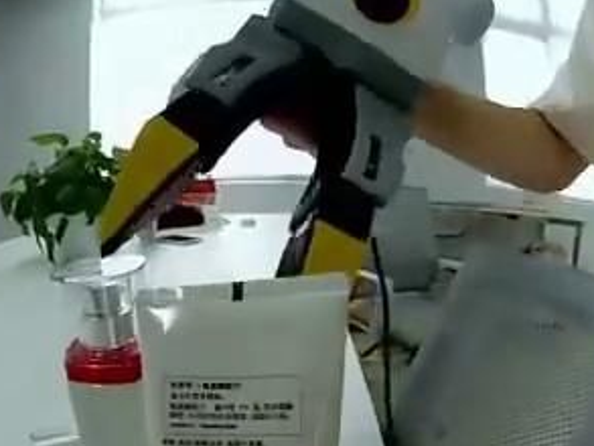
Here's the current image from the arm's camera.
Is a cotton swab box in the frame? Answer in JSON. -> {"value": false}
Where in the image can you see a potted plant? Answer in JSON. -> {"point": [59, 191]}
